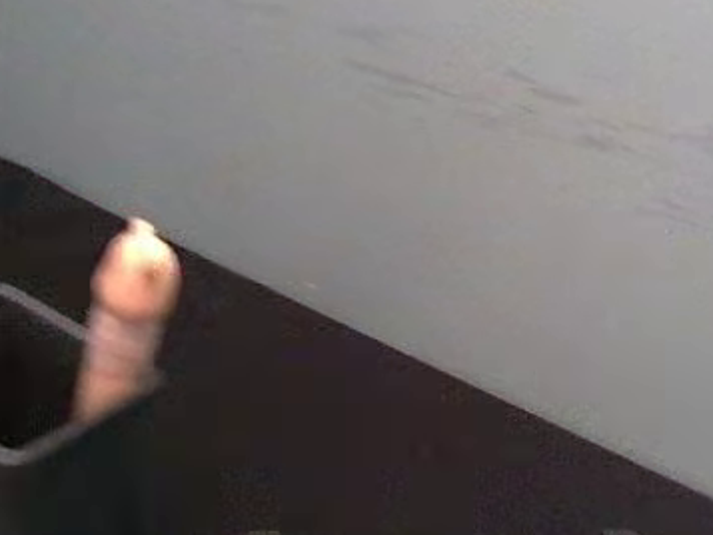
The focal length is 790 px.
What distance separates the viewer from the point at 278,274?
535 millimetres

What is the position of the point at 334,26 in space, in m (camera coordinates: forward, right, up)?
(0.466, -0.012, 0.139)

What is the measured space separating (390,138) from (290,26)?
0.090 meters

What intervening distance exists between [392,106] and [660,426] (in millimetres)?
242

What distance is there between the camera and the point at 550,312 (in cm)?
45.3

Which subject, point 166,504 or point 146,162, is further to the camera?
point 146,162

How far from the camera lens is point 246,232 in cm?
53.8

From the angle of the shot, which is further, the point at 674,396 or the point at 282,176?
the point at 282,176

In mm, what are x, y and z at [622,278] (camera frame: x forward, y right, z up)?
(428, 147, -6)

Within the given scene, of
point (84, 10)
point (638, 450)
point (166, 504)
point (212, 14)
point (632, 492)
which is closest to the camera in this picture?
point (166, 504)

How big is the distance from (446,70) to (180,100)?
189mm

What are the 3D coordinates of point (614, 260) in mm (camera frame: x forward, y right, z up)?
(427, 142, 4)

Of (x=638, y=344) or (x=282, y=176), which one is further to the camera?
(x=282, y=176)

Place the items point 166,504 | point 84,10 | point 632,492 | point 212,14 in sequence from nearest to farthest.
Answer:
point 166,504 → point 632,492 → point 212,14 → point 84,10

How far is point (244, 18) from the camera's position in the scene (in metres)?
0.492

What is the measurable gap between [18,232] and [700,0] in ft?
1.382

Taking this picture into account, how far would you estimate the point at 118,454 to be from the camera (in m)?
0.206

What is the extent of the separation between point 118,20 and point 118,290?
1.313ft

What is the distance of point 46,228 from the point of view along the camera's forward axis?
0.531 meters

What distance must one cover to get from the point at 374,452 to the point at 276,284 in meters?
0.167

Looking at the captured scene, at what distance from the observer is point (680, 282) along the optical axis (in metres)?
0.414

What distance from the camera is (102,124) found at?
569mm

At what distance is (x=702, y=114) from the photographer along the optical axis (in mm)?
386
